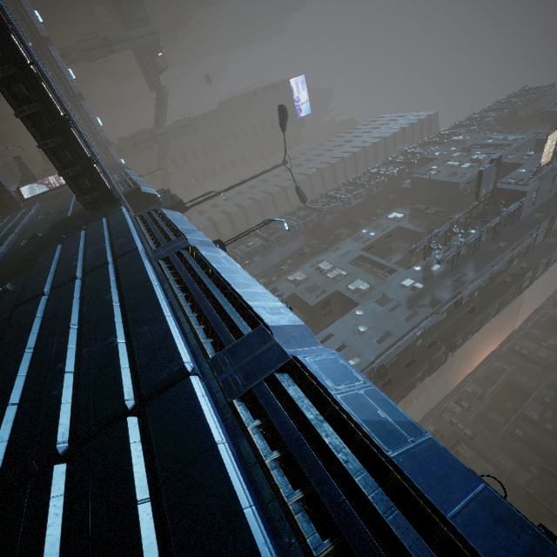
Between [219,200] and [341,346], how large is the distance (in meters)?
45.0

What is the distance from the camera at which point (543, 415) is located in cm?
3500

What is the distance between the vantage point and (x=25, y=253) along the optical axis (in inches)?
497

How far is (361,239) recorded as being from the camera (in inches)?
1251

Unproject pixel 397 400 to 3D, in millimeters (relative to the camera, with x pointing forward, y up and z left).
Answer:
(25219, -11073, -10757)

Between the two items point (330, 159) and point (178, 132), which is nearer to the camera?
point (178, 132)

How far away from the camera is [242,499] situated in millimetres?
2721

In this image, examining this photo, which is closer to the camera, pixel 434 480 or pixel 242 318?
pixel 434 480

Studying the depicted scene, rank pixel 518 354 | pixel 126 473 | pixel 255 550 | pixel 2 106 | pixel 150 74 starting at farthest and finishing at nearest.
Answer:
pixel 2 106
pixel 150 74
pixel 518 354
pixel 126 473
pixel 255 550

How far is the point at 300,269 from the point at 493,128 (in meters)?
45.8

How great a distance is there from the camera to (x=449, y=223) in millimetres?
25641

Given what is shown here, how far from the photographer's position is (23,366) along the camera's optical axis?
5.48 meters

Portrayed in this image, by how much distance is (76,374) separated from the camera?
506 cm

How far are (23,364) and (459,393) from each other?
48.1 m

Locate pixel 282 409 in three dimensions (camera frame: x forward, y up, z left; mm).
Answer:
(3785, -1780, -53)

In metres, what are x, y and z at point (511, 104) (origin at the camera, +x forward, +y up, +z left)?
(45.16, 28.15, -37.75)

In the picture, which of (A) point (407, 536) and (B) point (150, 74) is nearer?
(A) point (407, 536)

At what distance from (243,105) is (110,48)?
33725mm

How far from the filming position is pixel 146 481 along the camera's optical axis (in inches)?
125

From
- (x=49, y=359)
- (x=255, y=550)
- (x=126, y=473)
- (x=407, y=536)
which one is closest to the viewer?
(x=255, y=550)

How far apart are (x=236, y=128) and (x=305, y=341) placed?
80.4m

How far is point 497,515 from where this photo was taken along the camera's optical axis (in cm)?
278

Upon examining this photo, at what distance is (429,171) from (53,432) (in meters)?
40.5
